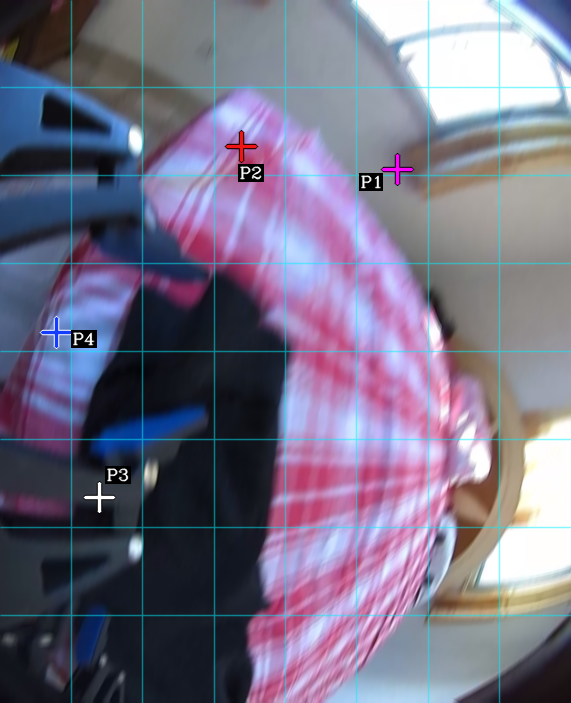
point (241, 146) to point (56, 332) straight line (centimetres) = 24.7
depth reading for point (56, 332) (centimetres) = 12.3
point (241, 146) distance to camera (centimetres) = 22.8
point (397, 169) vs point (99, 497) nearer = point (99, 497)
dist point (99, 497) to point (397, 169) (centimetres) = 154.5
